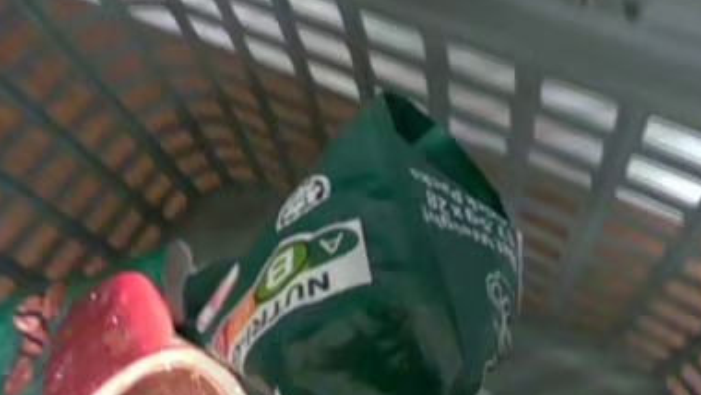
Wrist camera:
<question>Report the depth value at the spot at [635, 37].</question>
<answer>16.0 centimetres</answer>
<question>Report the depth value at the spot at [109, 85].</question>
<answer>33.0 centimetres</answer>
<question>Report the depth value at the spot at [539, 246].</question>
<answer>29.6 centimetres</answer>
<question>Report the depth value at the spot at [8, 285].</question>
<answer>33.7 centimetres</answer>
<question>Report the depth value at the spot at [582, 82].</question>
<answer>18.4 centimetres</answer>
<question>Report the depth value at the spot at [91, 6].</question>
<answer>29.4 centimetres</answer>
